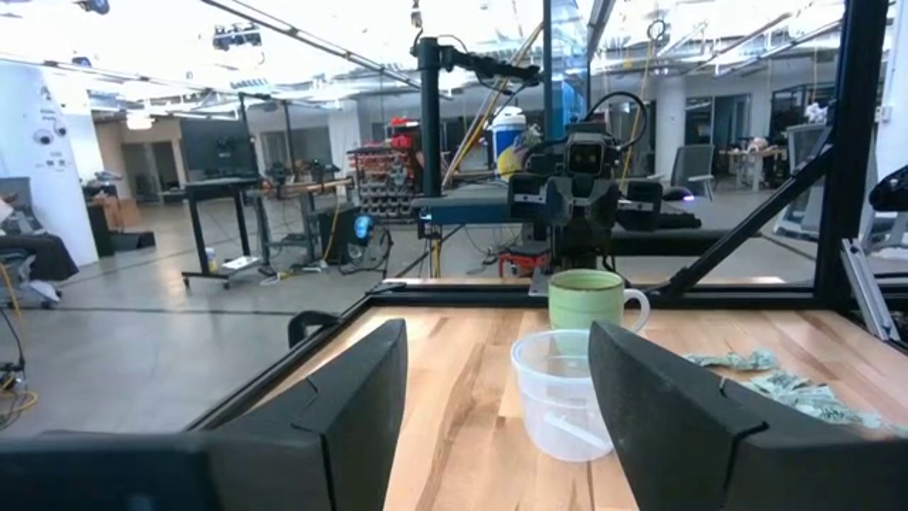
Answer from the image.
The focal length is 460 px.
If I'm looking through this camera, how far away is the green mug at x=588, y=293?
Maybe 411 mm.

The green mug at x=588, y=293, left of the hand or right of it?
Looks like right.

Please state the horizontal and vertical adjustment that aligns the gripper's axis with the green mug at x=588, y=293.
Shift 105 mm right and 110 mm down.

